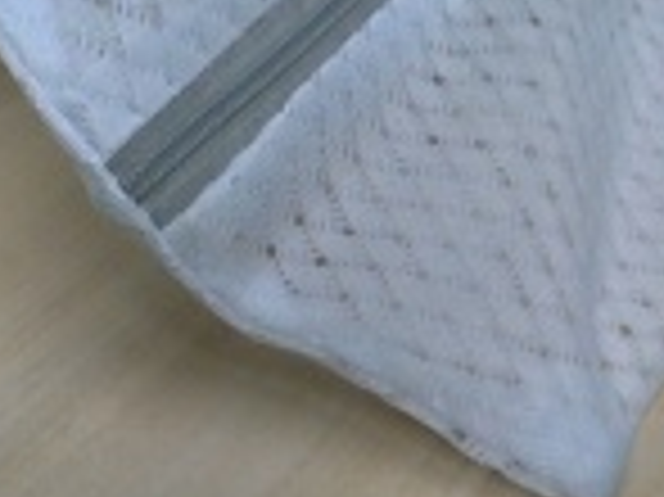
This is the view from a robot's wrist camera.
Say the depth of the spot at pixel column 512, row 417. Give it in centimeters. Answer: 14.7 cm.
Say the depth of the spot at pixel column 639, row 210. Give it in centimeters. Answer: 17.6 cm.
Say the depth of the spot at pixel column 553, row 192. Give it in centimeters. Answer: 16.8 cm.
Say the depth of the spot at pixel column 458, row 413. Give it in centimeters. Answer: 14.6 cm.
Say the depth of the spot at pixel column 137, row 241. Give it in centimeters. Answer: 15.6 cm.
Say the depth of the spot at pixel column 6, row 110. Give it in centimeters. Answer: 17.3 cm.
